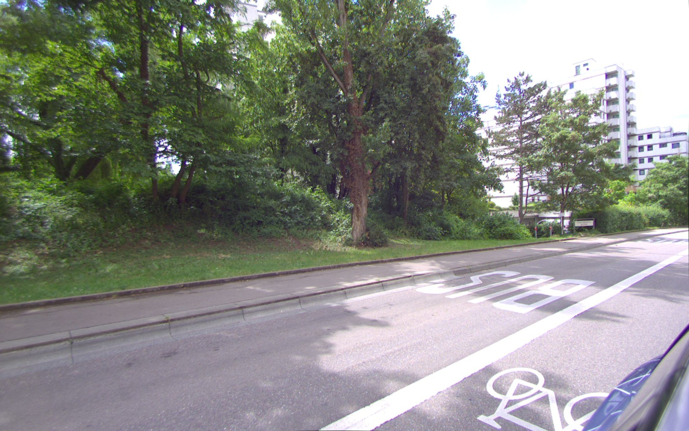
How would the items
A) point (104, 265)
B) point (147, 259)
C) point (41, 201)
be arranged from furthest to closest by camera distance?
point (41, 201) → point (147, 259) → point (104, 265)

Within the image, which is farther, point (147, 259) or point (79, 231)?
point (79, 231)

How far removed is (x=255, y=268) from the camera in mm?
7880

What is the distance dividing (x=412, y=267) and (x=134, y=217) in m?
9.18

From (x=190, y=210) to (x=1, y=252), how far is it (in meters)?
5.35

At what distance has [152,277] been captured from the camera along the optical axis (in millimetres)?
6946

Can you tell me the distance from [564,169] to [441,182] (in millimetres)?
9150

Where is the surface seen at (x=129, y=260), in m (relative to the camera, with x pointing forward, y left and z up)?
(9.29, 5.49, -1.24)

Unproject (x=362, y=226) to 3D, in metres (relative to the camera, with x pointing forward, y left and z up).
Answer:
(13.80, -0.86, -0.55)

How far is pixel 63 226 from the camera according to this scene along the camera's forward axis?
1047cm

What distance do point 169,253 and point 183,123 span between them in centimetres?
370

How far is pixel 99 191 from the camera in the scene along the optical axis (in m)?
12.7

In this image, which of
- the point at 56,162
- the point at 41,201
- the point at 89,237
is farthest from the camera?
the point at 56,162

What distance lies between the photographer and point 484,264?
9.78m

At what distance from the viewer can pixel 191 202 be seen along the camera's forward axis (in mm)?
14147

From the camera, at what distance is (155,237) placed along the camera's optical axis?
11129 mm

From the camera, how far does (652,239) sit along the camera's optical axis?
65.7 feet

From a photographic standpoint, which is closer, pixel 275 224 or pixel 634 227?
pixel 275 224

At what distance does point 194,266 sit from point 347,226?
810cm

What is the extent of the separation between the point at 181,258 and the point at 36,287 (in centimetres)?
327

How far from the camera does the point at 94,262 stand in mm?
9092

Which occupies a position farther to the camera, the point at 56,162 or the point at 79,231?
the point at 56,162

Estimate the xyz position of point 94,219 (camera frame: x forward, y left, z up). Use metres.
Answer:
(10.89, 7.50, -0.24)
